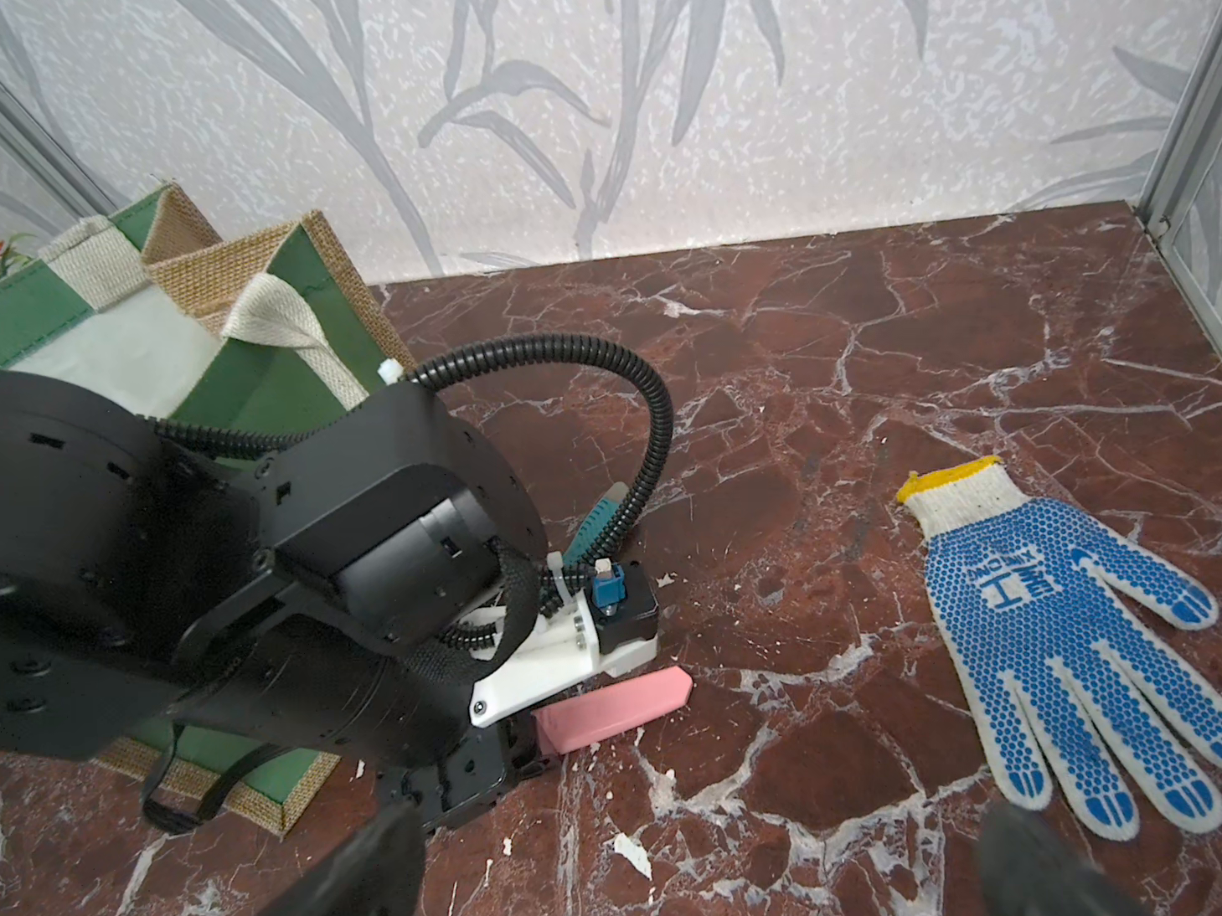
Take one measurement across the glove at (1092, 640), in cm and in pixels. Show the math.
True span: about 14.9 cm
Edge pixels: (962, 686), (1212, 599)
Span in the image = sqrt((1212 - 962)^2 + (686 - 599)^2) = 265 px
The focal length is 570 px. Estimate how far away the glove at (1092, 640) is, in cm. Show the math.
Distance = focal length * true span / span in the image = 570 * 14.9 / 265 = 32.0 cm
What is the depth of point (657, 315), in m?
0.58
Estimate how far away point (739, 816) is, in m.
0.31
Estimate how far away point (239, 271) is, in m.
0.30
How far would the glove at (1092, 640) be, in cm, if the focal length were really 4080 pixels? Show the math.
Distance = focal length * true span / span in the image = 4080 * 14.9 / 265 = 229.4 cm
